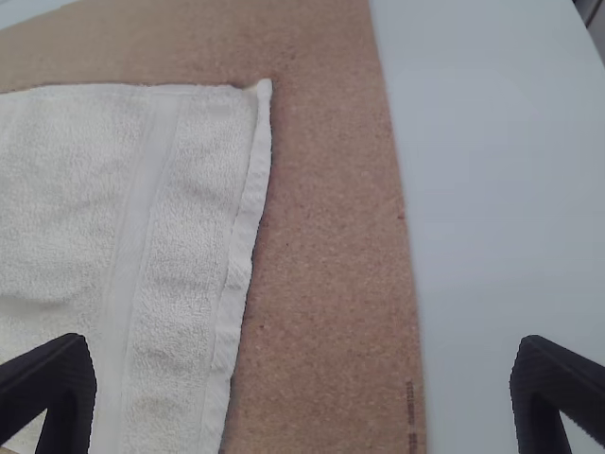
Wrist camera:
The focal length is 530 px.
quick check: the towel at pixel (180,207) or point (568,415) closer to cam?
point (568,415)
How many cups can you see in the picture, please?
There are no cups in view.
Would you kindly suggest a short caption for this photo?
White towel on a brown board
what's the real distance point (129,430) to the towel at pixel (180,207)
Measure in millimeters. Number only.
139
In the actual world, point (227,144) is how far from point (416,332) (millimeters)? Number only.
159
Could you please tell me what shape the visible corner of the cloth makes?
Roughly a right angle
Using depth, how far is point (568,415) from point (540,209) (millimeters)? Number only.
244
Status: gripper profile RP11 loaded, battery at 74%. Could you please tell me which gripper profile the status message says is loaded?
RP11
